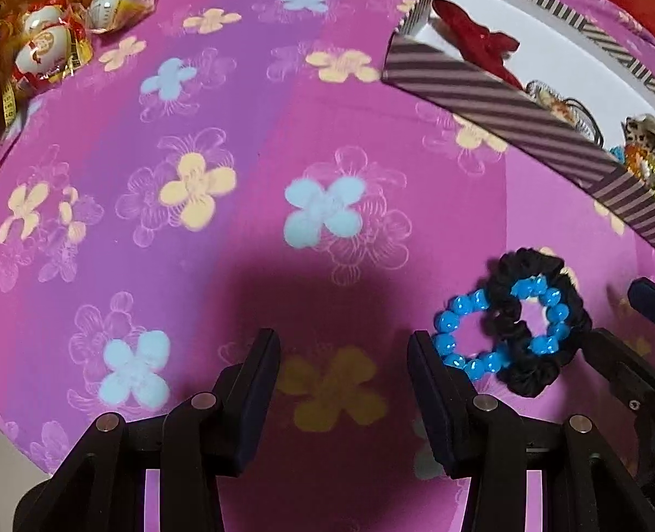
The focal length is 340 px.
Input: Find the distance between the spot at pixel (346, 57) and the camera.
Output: 0.181 m
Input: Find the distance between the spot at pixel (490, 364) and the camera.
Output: 0.123 m
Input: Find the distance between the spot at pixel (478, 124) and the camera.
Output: 0.168 m
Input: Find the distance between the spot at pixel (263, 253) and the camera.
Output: 0.141 m
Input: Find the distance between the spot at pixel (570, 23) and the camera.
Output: 0.206 m
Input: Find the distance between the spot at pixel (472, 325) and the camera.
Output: 0.135 m
